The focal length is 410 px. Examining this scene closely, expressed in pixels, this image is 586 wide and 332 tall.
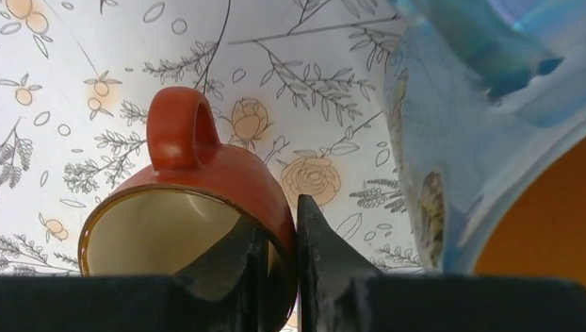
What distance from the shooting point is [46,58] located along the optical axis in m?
0.173

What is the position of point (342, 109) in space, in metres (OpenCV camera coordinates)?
(0.020, -0.024, 0.170)

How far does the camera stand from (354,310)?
0.037 metres

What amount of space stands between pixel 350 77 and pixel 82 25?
0.113 metres

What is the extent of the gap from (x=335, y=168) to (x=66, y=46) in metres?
0.128

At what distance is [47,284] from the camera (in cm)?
3.4

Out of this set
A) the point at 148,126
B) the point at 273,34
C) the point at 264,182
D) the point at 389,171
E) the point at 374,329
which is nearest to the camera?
the point at 374,329

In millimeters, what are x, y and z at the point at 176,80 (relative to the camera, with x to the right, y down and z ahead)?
(-50, -36, 171)

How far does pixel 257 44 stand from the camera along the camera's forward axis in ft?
0.529

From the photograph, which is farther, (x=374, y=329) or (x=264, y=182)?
(x=264, y=182)

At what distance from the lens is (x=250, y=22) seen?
0.516ft

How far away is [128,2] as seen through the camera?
0.521 feet

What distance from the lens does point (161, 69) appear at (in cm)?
17.0

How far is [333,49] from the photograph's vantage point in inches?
6.25

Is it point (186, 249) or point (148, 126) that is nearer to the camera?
point (148, 126)

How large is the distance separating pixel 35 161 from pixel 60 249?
5.5 centimetres

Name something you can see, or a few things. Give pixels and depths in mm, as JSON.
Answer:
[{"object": "red mug", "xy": [196, 176], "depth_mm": 109}]

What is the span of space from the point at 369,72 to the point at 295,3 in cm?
3.9
